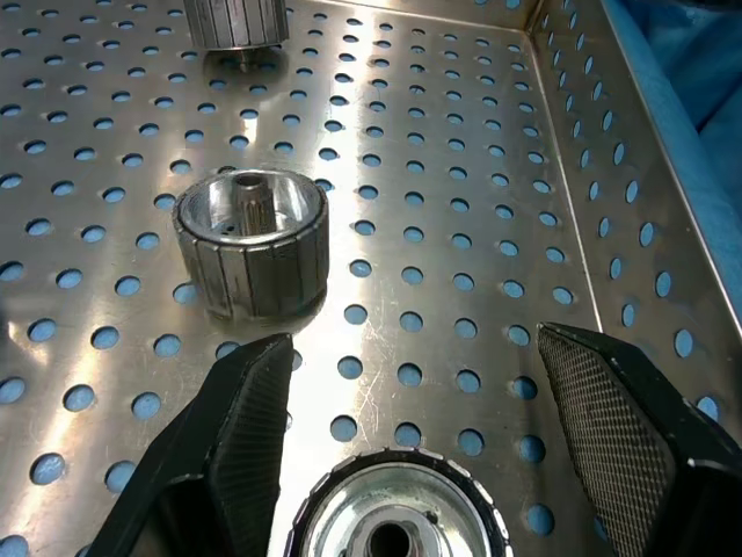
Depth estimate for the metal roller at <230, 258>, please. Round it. 12cm
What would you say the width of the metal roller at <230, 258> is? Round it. 4cm
